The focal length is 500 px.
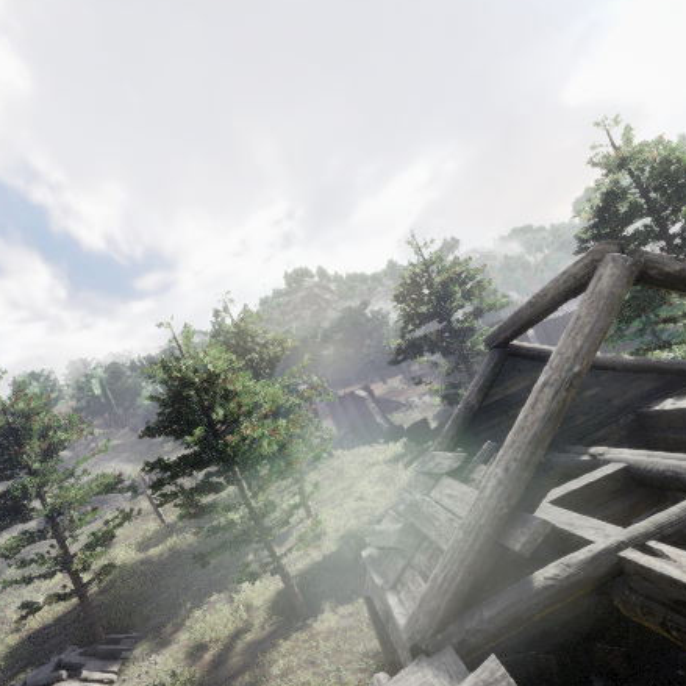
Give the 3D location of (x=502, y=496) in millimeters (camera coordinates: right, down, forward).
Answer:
(1776, 1741, 5471)

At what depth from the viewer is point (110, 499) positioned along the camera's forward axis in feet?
157

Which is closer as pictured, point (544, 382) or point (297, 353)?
point (544, 382)

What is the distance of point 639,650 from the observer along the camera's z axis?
30.7 ft

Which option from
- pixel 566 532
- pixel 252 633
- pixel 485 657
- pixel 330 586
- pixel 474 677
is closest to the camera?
pixel 474 677

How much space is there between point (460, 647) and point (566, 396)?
9.88 feet

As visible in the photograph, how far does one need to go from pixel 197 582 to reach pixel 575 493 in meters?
18.3

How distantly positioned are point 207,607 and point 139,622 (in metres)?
3.07

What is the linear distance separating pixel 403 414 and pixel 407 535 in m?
42.4

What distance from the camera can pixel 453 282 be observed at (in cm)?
2352

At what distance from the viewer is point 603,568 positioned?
17.6 ft

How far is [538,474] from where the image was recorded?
19.2ft

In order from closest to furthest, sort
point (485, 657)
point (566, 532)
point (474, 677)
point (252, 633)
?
point (474, 677)
point (566, 532)
point (485, 657)
point (252, 633)

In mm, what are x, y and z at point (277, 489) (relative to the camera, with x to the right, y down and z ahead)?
(-4545, 10338, 33619)

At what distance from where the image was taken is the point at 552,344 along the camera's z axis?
136 feet

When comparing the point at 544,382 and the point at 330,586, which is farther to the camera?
the point at 330,586

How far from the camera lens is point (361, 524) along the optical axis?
21.7 m

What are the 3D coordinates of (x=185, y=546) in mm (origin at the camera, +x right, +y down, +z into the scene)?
(-9171, 11935, 27820)

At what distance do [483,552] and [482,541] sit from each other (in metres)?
0.12

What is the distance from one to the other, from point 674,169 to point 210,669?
20.8 metres

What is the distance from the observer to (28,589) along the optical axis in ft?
94.6

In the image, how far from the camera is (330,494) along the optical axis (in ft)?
91.3

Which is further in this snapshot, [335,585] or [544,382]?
[335,585]
